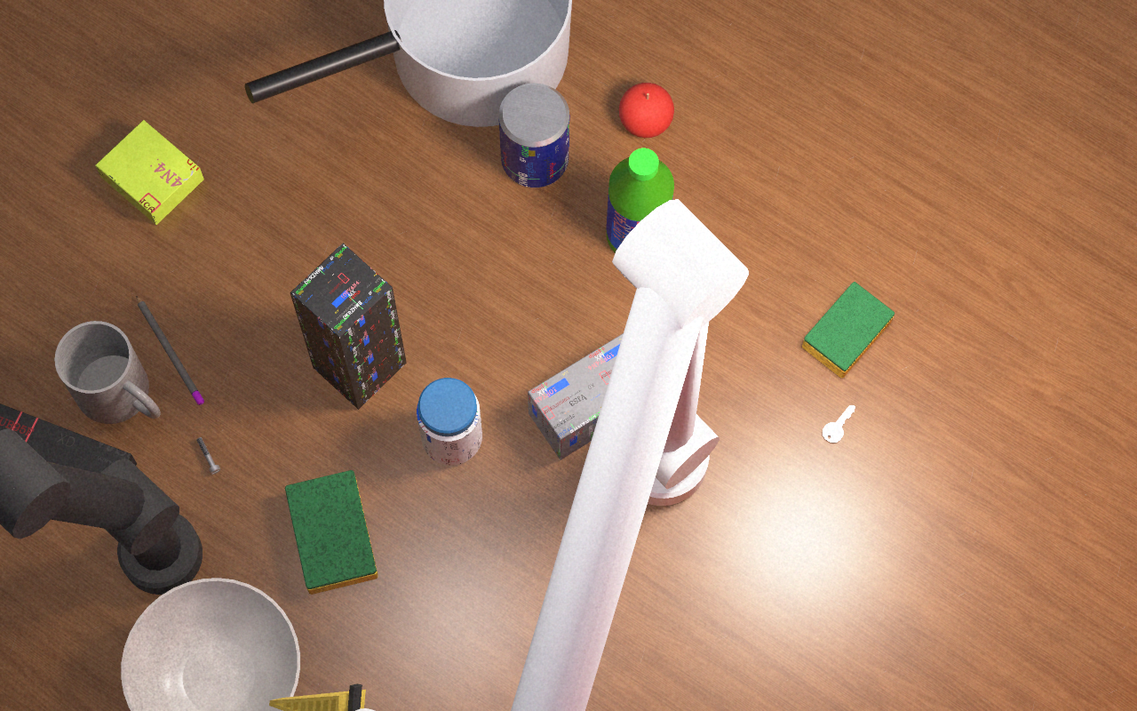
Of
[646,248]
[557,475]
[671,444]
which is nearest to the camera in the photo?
[646,248]

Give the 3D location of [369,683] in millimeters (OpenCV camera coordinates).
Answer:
(-199, 327, 2152)

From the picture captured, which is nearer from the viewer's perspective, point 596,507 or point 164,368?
point 596,507

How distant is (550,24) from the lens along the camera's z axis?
7.885ft

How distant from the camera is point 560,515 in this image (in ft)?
7.261

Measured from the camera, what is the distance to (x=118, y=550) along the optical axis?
216.4 cm

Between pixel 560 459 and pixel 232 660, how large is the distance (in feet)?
1.277

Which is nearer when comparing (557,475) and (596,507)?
(596,507)

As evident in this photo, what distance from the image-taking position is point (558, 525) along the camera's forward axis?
7.249ft

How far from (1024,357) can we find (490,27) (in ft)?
2.256

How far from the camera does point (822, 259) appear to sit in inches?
91.04

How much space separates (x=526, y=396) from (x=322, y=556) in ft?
0.896

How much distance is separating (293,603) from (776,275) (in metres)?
0.616

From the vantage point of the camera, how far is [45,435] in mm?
2202

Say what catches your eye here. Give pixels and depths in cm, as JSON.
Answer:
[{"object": "can", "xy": [534, 135], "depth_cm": 223.9}, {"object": "box", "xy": [350, 325], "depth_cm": 205.3}]

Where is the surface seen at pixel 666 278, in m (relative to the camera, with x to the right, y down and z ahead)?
(0.076, -0.060, 1.681)

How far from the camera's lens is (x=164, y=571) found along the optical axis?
2.154 meters

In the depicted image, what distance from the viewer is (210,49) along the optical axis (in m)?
2.394
